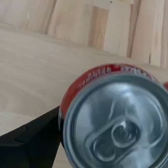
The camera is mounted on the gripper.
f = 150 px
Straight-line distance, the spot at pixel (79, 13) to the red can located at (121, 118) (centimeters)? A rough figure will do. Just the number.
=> 24
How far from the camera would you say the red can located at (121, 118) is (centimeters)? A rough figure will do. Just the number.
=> 7
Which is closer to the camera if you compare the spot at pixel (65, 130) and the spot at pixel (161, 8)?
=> spot at pixel (65, 130)
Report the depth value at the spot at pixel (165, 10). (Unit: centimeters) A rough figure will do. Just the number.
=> 30
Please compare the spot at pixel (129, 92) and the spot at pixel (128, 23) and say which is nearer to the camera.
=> spot at pixel (129, 92)
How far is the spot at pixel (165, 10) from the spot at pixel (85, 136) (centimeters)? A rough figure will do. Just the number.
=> 33
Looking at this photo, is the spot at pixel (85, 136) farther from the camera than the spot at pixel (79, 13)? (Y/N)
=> N
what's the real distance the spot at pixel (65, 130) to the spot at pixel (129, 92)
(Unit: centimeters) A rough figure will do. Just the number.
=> 4
